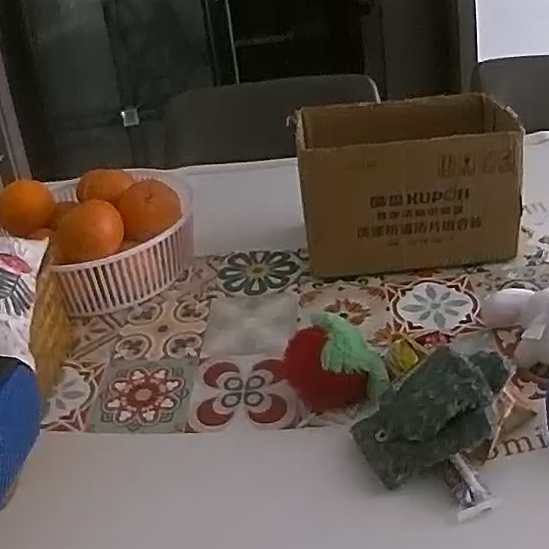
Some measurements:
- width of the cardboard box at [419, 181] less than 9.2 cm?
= no
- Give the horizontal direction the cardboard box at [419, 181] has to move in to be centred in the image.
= left
